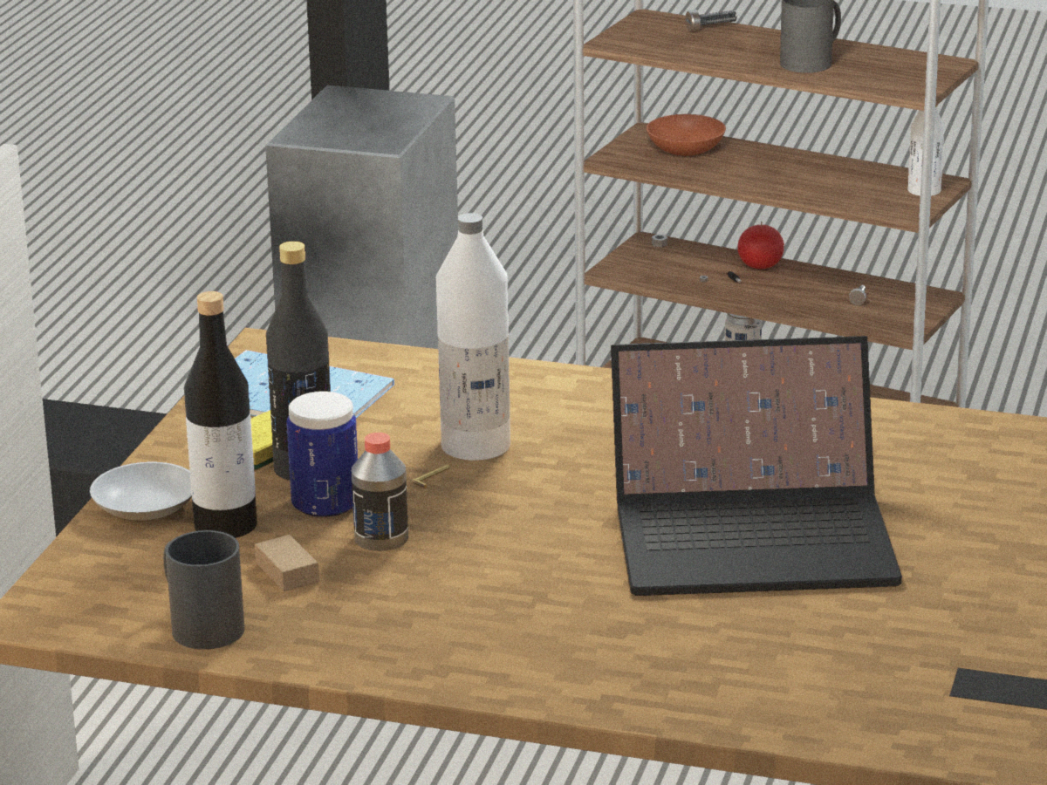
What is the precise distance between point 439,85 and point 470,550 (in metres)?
3.89

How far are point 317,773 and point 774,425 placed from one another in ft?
4.03

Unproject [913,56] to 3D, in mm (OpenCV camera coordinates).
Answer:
(646, -558, 4742)

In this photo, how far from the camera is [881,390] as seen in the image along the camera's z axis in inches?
198.66

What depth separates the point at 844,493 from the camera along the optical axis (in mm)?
3471

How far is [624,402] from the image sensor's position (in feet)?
11.39

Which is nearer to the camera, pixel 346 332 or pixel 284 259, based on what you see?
pixel 284 259

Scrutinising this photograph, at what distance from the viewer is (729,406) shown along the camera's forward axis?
347.4cm

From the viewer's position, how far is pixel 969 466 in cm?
355.8

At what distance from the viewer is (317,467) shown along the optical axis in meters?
3.43

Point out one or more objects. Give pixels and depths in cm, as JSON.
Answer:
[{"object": "box", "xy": [286, 563], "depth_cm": 331.0}]

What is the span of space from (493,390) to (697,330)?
7.534ft

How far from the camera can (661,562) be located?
10.917 feet

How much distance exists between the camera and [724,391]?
3476 millimetres

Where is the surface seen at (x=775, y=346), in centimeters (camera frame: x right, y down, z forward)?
(30.7, -5.6, 348.2)

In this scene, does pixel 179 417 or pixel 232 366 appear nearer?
pixel 232 366

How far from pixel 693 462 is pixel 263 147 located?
347.7 centimetres

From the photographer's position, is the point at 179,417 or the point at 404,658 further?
the point at 179,417
